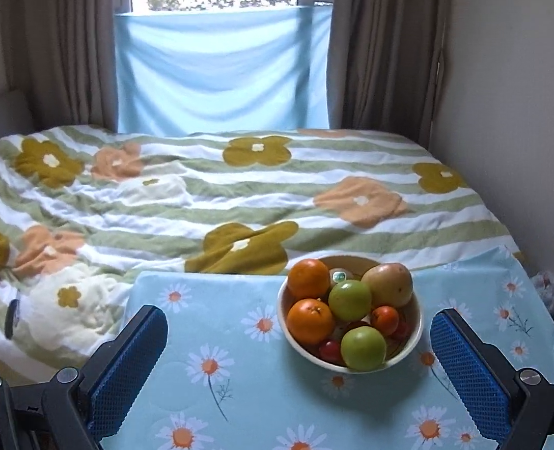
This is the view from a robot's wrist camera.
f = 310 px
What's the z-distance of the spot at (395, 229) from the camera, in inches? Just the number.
33

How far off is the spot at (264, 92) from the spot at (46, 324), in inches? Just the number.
55

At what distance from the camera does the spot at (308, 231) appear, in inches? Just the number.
32

